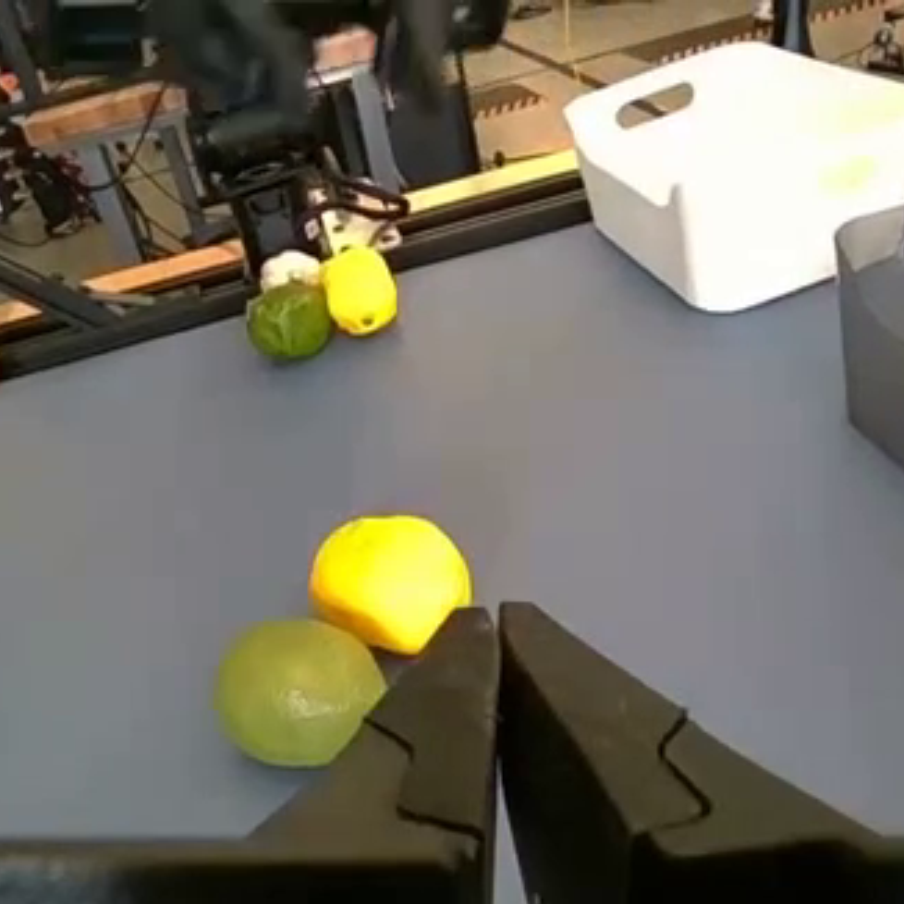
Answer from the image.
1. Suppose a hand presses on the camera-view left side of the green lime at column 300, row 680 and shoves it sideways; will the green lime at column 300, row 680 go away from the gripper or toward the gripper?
Toward the gripper.
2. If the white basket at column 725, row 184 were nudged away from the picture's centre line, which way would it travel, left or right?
Right.
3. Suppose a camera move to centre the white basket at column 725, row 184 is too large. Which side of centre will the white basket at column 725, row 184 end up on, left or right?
Left.
